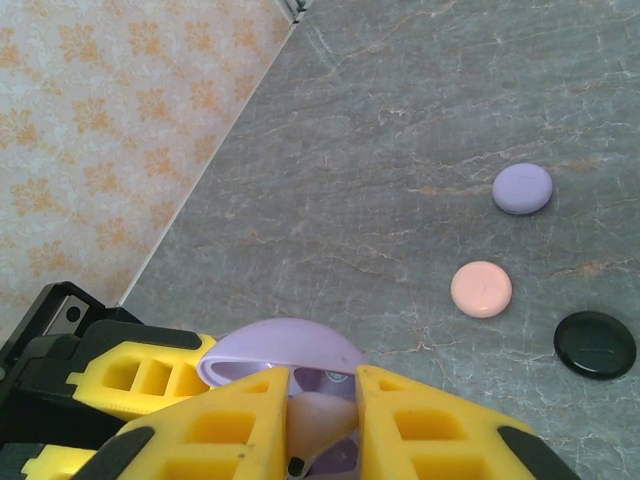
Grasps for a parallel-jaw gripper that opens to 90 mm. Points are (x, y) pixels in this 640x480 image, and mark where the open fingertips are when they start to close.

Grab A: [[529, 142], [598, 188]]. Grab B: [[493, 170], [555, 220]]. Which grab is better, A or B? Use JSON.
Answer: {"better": "B", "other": "misses"}

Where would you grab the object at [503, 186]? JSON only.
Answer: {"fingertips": [[482, 201], [566, 185]]}

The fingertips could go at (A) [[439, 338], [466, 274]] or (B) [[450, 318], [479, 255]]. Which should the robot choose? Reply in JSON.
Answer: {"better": "B", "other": "finger_hits_object"}

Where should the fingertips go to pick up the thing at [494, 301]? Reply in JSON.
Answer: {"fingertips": [[445, 310], [521, 274]]}

